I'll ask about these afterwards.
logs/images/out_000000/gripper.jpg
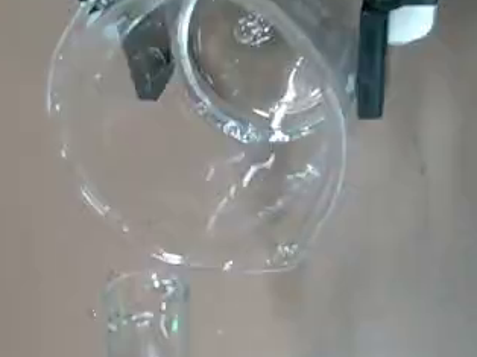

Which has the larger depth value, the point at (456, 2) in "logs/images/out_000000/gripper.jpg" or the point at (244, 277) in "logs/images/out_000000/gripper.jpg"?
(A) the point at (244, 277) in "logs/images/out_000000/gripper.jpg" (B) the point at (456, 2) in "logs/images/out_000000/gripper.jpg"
A
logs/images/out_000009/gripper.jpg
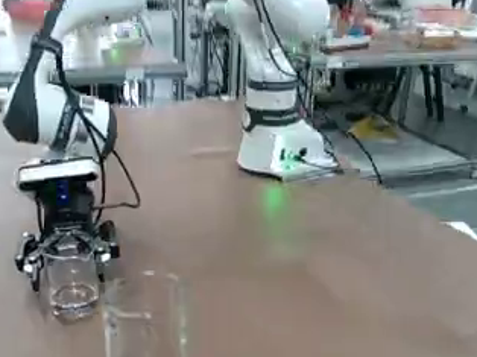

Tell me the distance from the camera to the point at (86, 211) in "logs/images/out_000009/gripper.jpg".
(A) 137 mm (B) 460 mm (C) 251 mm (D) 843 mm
D
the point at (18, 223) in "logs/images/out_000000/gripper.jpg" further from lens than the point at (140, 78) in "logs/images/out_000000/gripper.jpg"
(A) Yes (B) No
A
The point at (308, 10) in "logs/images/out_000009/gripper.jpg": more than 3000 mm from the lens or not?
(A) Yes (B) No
B
